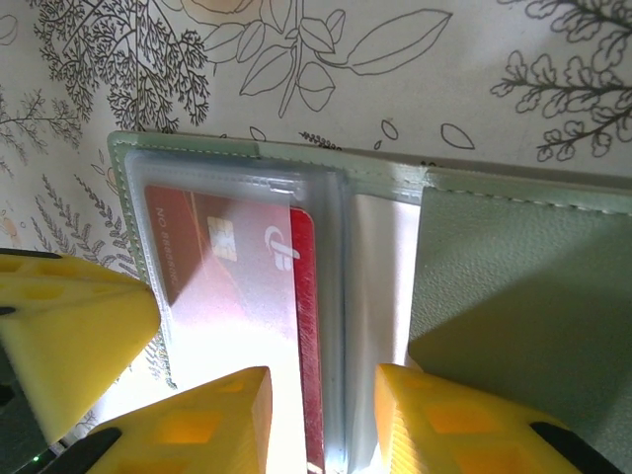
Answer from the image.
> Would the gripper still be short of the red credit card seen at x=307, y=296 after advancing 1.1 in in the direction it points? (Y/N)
N
